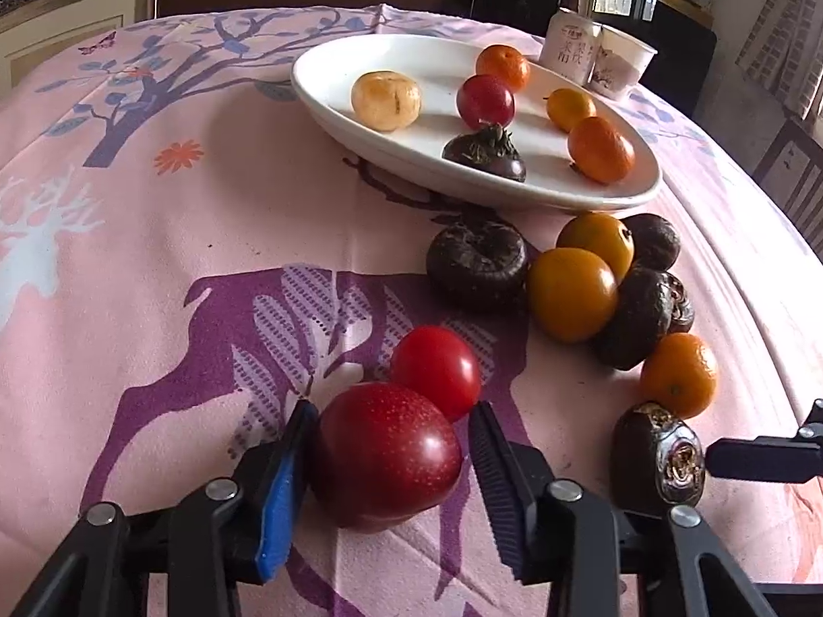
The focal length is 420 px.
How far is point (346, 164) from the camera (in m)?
0.22
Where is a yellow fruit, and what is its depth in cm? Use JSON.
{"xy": [571, 284], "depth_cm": 14.4}
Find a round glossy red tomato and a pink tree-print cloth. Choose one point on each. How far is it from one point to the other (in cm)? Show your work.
Round glossy red tomato: pixel (433, 361), depth ~ 12.1 cm
Pink tree-print cloth: pixel (145, 257), depth ~ 15.9 cm
Gap across the image ~ 12.7 cm
Depth gap = 15.9 - 12.1 = 3.8 cm
Total distance = sqrt(gap across the image**2 + depth gap**2) = sqrt(12.7**2 + 3.8**2) = 13.3 cm
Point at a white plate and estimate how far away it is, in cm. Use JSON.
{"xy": [324, 75], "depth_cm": 25.3}
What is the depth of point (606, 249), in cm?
16.1
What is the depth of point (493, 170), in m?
0.18
